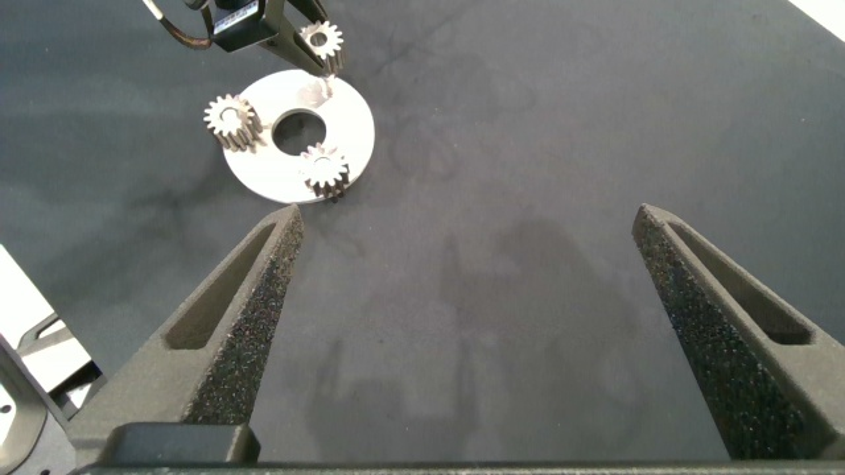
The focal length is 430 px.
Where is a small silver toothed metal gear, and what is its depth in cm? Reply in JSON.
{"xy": [324, 166], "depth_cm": 37.1}
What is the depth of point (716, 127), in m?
0.448
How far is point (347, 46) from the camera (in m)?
0.438
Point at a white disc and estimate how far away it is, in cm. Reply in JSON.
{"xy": [288, 93], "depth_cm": 40.5}
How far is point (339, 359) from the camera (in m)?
0.350
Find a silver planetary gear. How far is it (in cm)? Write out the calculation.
Pixel: (233, 120)
Edge pixels: (216, 100), (251, 144)
Span in the image = √((251 − 216)² + (144 − 100)²) = 56 px
Physical span ≈ 4.8 cm
Distance from the camera = focal length × physical span / span in the image = 430 × 4.8 / 56 = 36.9 cm
